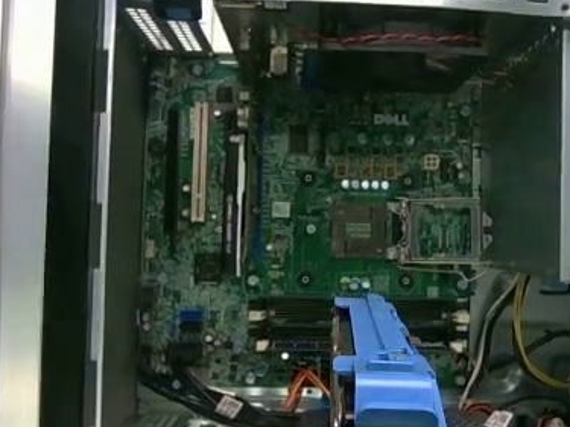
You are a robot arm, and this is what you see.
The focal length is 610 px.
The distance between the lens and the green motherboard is 18 in.
